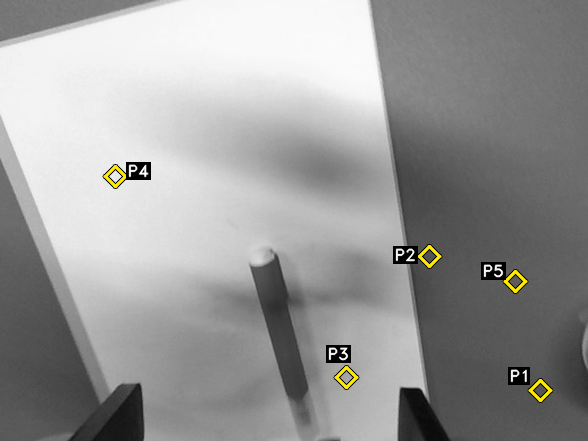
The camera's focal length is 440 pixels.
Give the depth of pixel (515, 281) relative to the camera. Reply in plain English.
About 254 mm from the camera.
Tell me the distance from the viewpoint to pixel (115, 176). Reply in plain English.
255 mm from the camera.
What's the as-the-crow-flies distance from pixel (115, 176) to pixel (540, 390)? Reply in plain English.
296 mm
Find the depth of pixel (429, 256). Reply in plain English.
Close to 254 mm.
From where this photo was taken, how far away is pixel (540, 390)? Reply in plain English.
Roughly 272 mm from the viewpoint.
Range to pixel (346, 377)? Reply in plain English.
Close to 277 mm.
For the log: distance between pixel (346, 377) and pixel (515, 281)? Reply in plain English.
Estimated: 120 mm.
